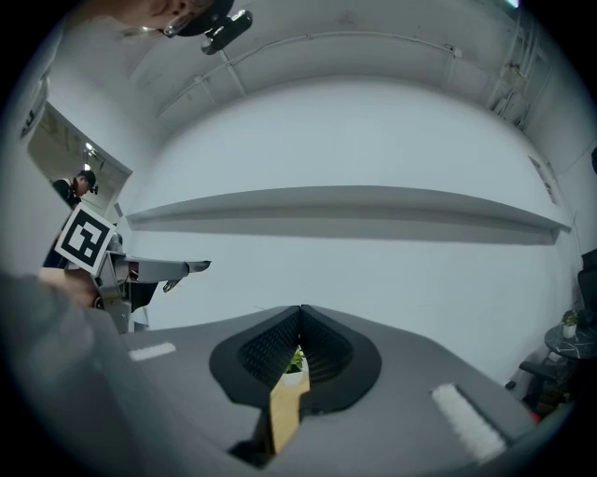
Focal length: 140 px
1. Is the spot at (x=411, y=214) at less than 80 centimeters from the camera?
Yes.
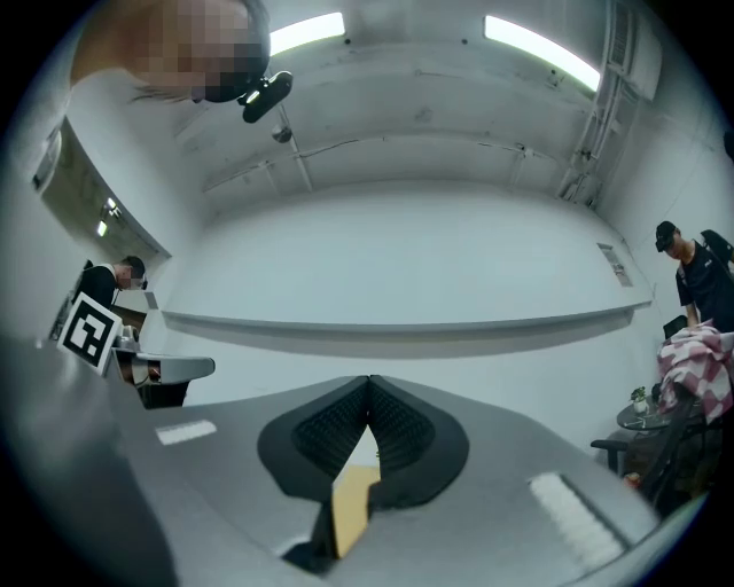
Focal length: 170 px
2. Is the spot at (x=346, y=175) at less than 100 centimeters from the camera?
No.
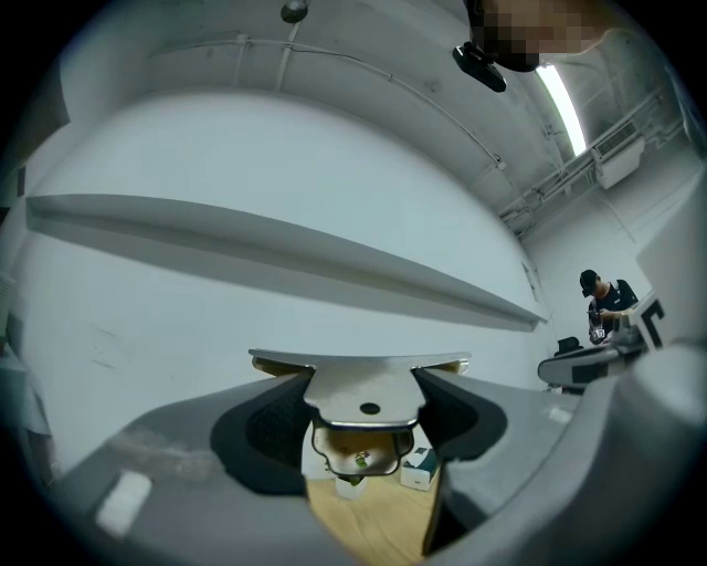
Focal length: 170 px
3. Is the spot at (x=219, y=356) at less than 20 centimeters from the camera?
No.
